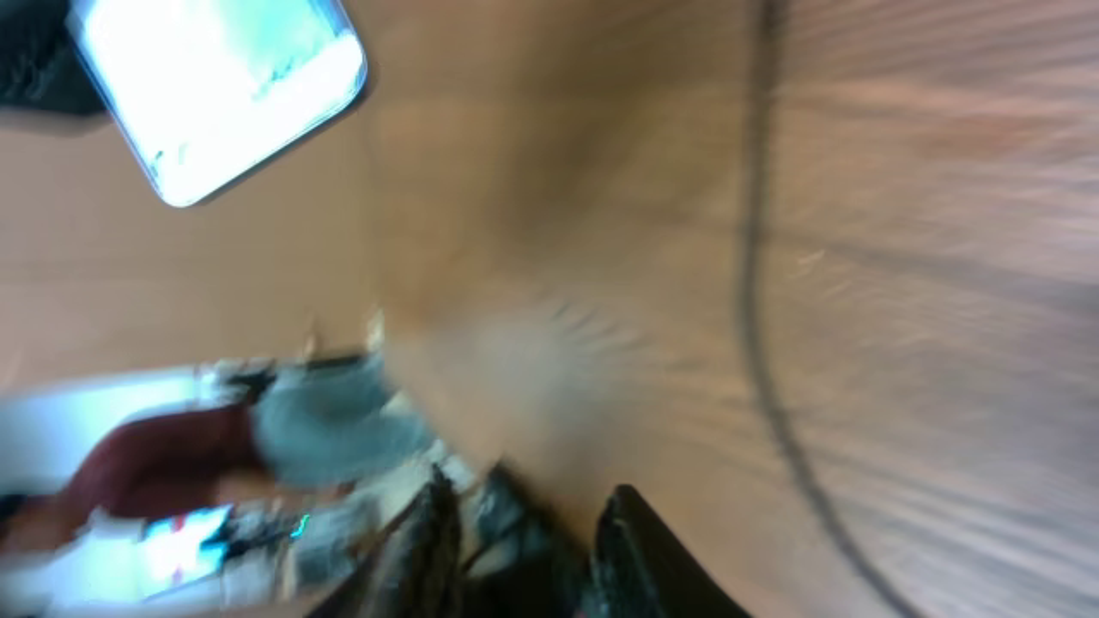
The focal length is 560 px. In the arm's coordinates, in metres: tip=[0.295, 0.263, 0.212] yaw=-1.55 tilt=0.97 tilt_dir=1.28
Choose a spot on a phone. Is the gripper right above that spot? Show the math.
Phone: at (224, 74)
Spot straight below the gripper: (993, 340)
Offset right in the image ≈ -0.119 m
Offset up in the image ≈ 0.089 m
Image right, in the arm's axes = (cos(yaw), sin(yaw)) = (cos(-1.55), sin(-1.55)) = (0.021, -1.000)
Image up, in the arm's axes = (-sin(yaw), cos(yaw)) = (1.000, 0.021)
Move = offset right * image right + offset up * image up = -0.119 * (0.021, -1.000) + 0.089 * (1.000, 0.021) = (0.087, 0.121) m
Goal = tip + move = (0.295, 0.263) + (0.087, 0.121) = (0.382, 0.384) m
Length of the move = sqrt(0.087^2 + 0.121^2) = 0.149 m
Lined up (within 0.02 m)? 0.149 >= 0.02, so no
